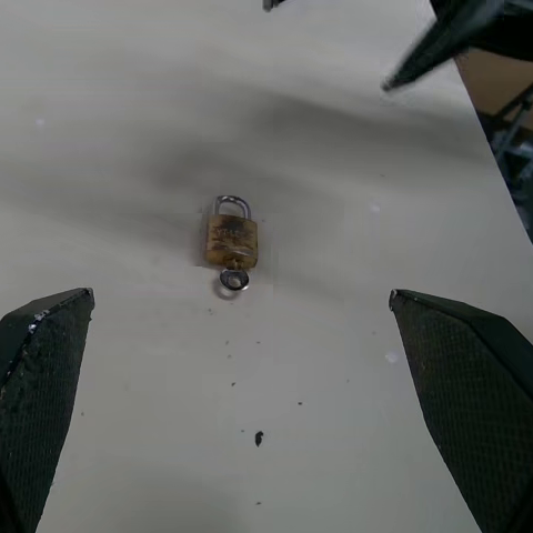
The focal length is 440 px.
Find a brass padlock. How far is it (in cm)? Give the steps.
Pixel: (232, 239)
Edges: (207, 243), (257, 243)
Size in pixels = 257 - 207 = 50 px
Actual size ≈ 2.2 cm
Depth = focal length × actual size / size in pixels = 440 × 2.2 / 50 = 19.4 cm
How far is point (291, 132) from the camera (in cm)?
25.9
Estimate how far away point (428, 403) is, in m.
0.09
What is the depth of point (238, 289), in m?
0.18
